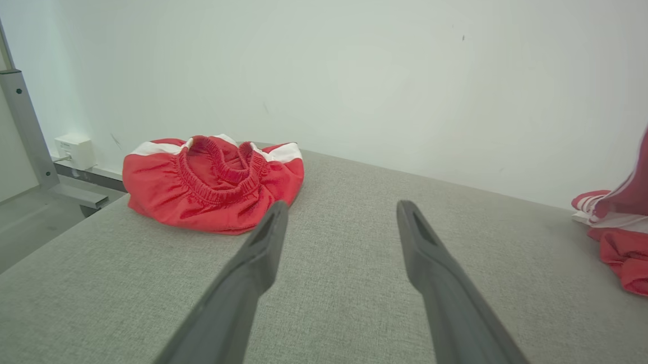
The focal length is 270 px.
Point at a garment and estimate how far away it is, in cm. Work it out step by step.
Position in the image: (204, 182)
Edges: (123, 172), (298, 193)
Apparent span = √((298 − 123)² + (193 − 172)²) = 176 px
Physical span ≈ 18.3 cm
Depth = focal length × physical span / apparent span = 270 × 18.3 / 176 = 28.1 cm
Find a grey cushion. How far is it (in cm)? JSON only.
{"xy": [84, 308], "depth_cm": 19.1}
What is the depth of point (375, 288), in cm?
24.0
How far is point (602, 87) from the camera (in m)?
0.519
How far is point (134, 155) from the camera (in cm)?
28.6
